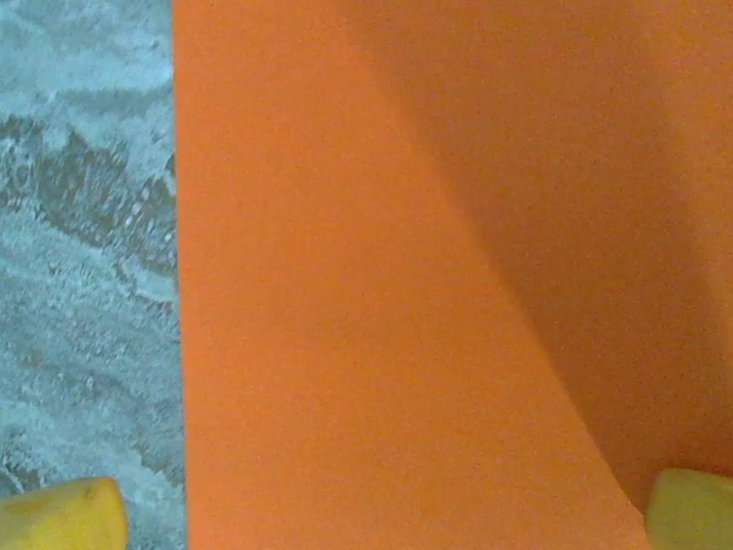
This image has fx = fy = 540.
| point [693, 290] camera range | 8.5 centimeters |
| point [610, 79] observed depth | 8.9 centimeters |
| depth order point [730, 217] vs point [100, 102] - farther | point [100, 102] |
